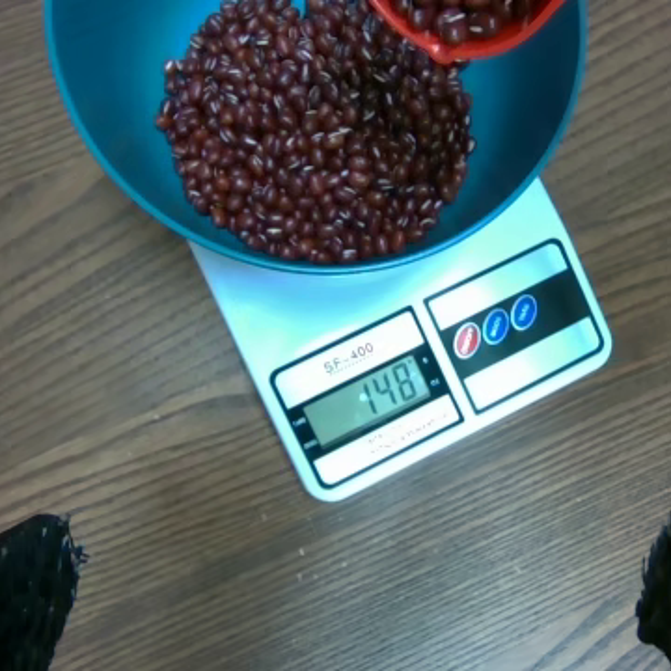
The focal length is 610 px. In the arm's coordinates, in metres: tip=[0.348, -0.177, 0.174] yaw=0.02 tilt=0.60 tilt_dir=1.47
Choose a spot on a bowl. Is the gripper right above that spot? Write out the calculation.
Bowl: at (109, 131)
Going straight down, the gripper lands at: (334, 469)
Error right in the image ≈ -0.077 m
Error up in the image ≈ 0.111 m
Image right, in the arm's axes = (cos(yaw), sin(yaw)) = (cos(0.02), sin(0.02)) = (1.000, 0.020)
Image up, in the arm's axes = (-sin(yaw), cos(yaw)) = (-0.020, 1.000)
Move = error right × image right + error up × image up = -0.077 × (1.000, 0.020) + 0.111 × (-0.020, 1.000) = (-0.079, 0.109) m
Goal = tip + move = (0.348, -0.177) + (-0.079, 0.109) = (0.269, -0.068) m
Distance to move = √((-0.079)² + 0.109²) = 0.135 m
Lined up (within 0.02 m)? 0.135 ≥ 0.02, so no
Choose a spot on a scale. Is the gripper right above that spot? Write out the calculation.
Scale: at (519, 401)
Going straight down, the gripper lands at: (334, 469)
Error right in the image ≈ 0.081 m
Error up in the image ≈ 0.029 m
Image right, in the arm's axes = (cos(yaw), sin(yaw)) = (cos(0.02), sin(0.02)) = (1.000, 0.020)
Image up, in the arm's axes = (-sin(yaw), cos(yaw)) = (-0.020, 1.000)
Move = error right × image right + error up × image up = 0.081 × (1.000, 0.020) + 0.029 × (-0.020, 1.000) = (0.080, 0.031) m
Goal = tip + move = (0.348, -0.177) + (0.080, 0.031) = (0.428, -0.146) m
Distance to move = √(0.080² + 0.031²) = 0.086 m
Lined up (within 0.02 m)? 0.086 ≥ 0.02, so no
